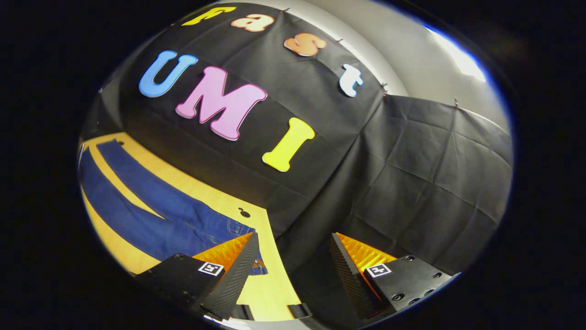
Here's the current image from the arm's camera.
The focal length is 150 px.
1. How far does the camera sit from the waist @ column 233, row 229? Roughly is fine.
21 in
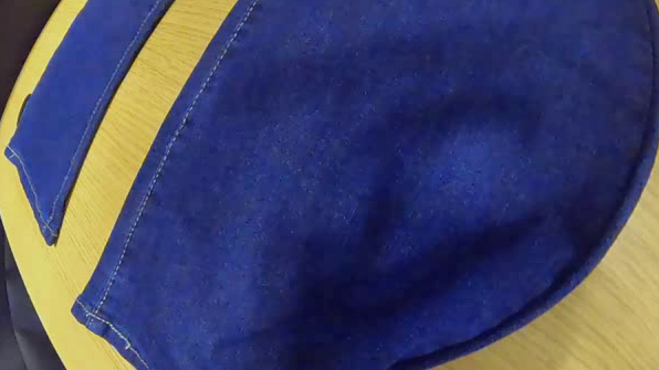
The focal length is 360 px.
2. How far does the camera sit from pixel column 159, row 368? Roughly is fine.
5 in
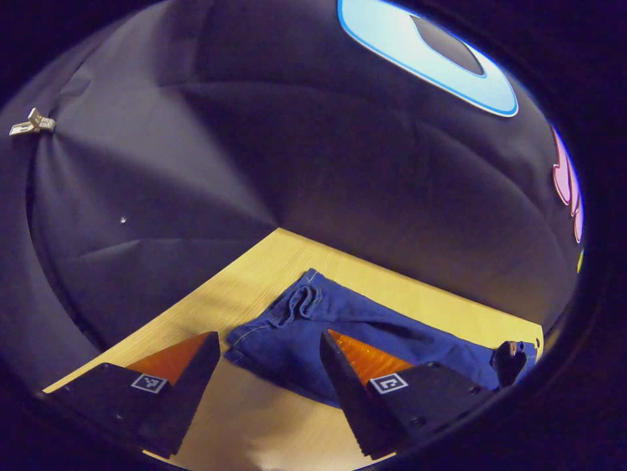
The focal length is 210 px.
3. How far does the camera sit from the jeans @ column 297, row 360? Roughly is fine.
8 in
